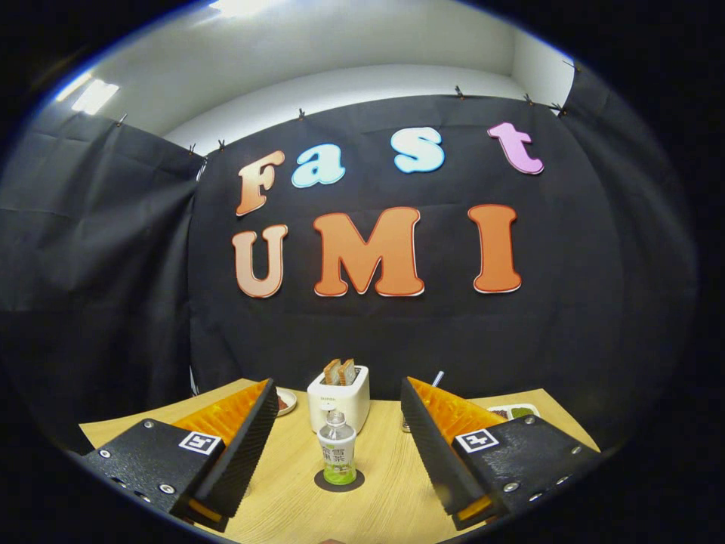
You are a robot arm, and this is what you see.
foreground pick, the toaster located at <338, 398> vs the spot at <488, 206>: the toaster located at <338, 398>
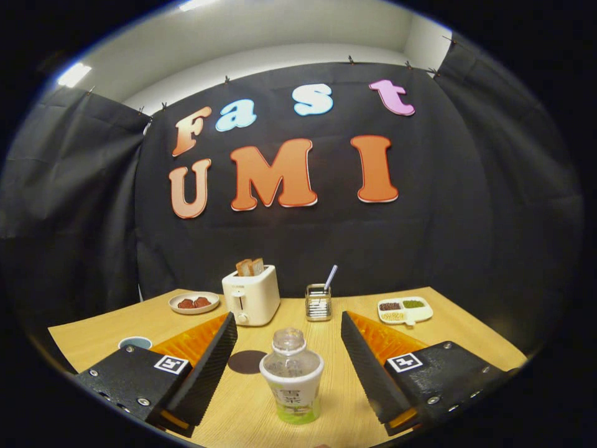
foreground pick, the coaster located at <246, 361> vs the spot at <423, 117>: the coaster located at <246, 361>
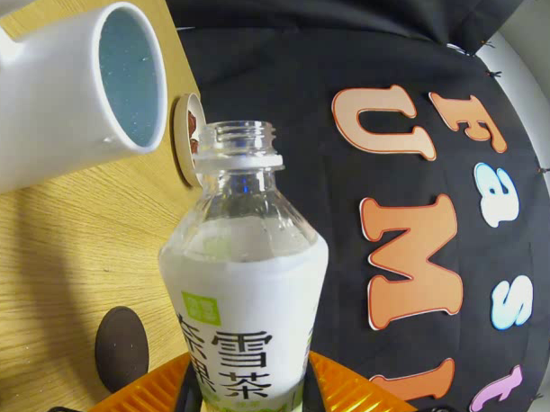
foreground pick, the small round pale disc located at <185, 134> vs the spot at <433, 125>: the small round pale disc located at <185, 134>
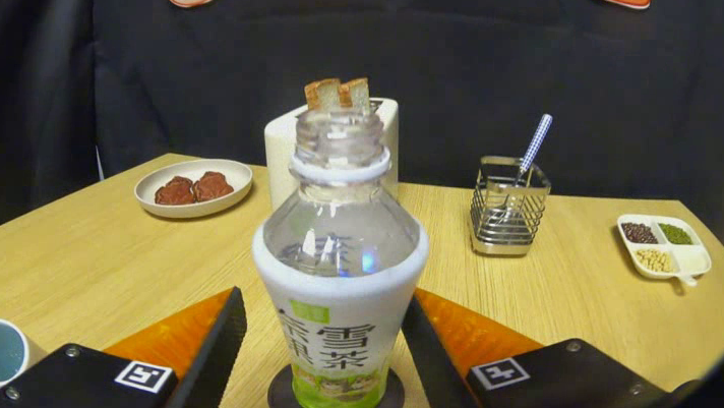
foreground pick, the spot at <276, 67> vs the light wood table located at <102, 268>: the light wood table located at <102, 268>
